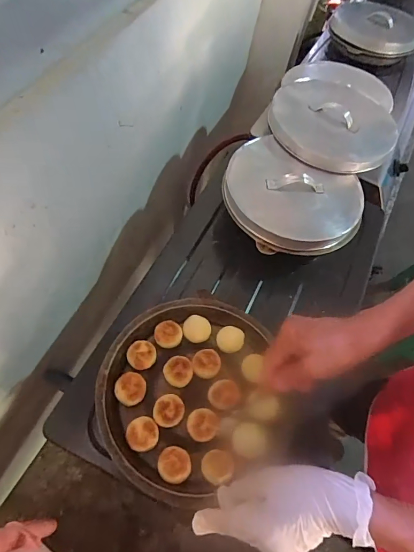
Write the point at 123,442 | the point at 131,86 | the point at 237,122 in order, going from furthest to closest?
the point at 237,122
the point at 131,86
the point at 123,442

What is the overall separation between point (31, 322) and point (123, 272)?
41.6 cm

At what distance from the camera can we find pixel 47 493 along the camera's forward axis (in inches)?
22.34

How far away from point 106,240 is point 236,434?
1.513 ft

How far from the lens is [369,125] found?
0.732 meters

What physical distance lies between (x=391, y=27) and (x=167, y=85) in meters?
0.731

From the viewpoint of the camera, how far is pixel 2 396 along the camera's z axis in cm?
59.9

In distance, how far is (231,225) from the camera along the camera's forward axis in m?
0.730

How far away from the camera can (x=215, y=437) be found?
48.6cm

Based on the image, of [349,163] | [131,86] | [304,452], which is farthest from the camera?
[304,452]

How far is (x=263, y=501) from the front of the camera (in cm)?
36.4

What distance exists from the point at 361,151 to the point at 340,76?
0.291 meters

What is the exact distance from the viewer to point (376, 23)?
1.034 meters

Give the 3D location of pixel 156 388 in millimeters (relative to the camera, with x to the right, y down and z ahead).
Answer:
(-72, 160, 526)

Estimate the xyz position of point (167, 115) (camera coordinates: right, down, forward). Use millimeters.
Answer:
(-87, -357, 818)

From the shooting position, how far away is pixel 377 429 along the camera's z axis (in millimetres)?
718

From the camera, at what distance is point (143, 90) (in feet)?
2.140

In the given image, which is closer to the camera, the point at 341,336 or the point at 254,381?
the point at 341,336

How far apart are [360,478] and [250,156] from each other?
1.796ft

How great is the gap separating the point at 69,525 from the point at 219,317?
383 mm

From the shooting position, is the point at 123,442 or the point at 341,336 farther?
the point at 123,442

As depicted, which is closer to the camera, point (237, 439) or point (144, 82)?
point (237, 439)

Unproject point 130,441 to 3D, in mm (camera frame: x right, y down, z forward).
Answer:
(-97, 209, 464)
